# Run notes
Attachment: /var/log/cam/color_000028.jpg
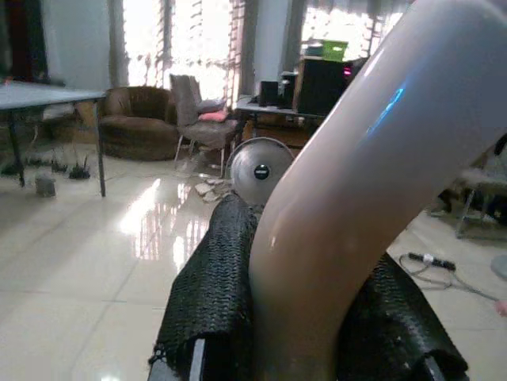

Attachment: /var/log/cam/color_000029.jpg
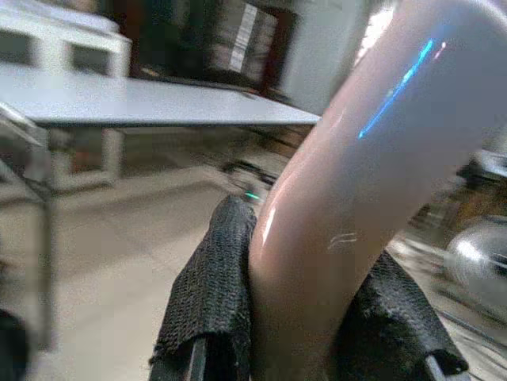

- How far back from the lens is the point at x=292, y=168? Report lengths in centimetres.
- 6.4 cm.
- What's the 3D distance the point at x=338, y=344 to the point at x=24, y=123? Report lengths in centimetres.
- 75.3 cm.
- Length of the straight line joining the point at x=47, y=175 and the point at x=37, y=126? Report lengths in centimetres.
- 12.1 cm.
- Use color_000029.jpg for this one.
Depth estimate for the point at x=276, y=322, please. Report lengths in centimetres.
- 6.1 cm.
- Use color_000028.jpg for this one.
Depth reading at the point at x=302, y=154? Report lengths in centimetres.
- 6.5 cm.
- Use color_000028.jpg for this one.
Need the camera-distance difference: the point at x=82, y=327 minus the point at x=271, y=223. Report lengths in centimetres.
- 94.4 cm.
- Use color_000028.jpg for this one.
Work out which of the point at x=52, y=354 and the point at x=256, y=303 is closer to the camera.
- The point at x=256, y=303.
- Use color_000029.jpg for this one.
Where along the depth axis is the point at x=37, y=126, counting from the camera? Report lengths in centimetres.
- 64.1 cm.
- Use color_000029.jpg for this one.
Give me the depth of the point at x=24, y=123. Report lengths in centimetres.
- 63.1 cm.
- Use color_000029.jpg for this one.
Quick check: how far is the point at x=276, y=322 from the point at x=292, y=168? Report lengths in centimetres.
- 3.0 cm.
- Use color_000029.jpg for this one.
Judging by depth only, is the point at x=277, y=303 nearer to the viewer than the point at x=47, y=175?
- Yes.
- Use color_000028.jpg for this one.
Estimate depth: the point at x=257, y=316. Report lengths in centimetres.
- 6.3 cm.
